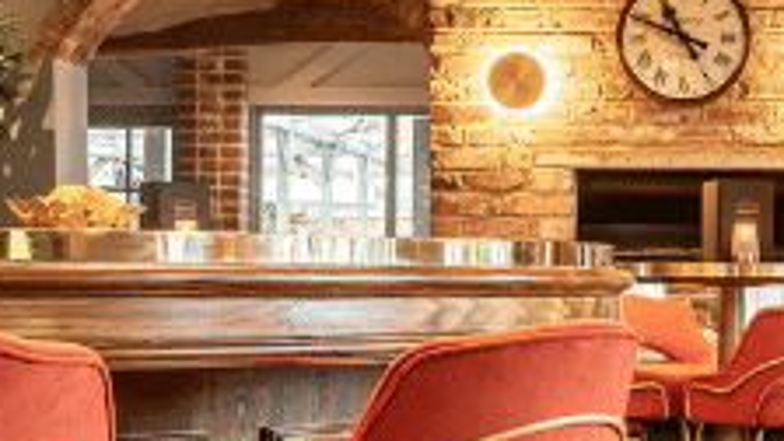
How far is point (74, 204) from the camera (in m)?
3.166
